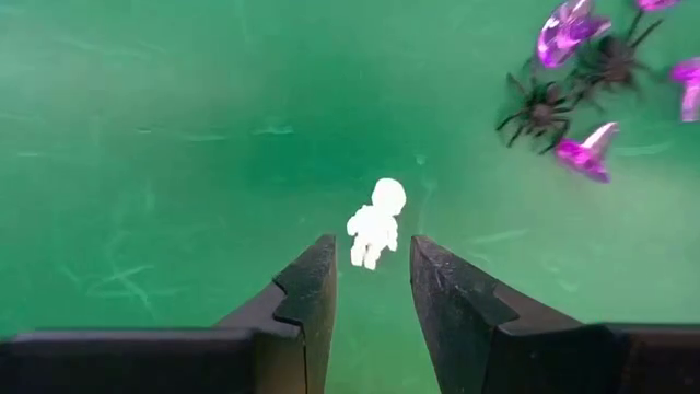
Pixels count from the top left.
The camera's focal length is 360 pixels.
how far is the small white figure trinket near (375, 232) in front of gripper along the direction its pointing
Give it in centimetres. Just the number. 3.6
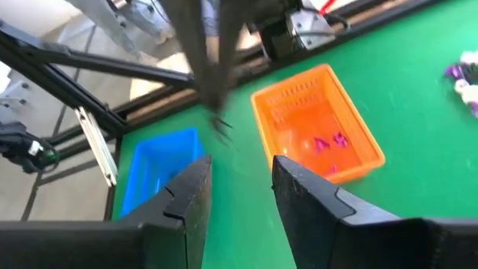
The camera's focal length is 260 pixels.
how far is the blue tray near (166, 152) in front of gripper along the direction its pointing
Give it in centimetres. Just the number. 28.0
